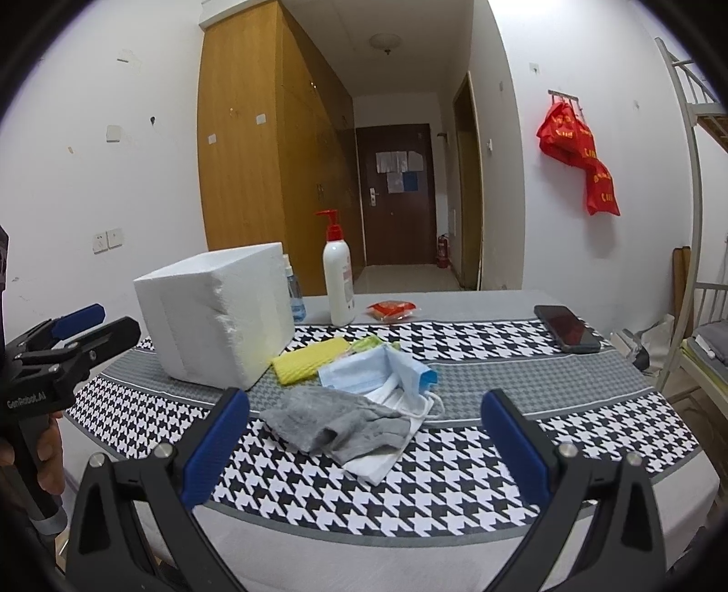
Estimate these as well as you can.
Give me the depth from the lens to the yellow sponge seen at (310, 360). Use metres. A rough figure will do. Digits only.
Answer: 0.36
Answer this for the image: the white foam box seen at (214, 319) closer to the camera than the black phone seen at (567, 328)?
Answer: Yes.
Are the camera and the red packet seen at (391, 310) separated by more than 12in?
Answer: Yes.
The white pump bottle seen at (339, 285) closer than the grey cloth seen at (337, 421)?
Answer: No.
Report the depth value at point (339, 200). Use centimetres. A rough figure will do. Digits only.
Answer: 263
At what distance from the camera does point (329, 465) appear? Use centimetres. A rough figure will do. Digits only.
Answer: 22
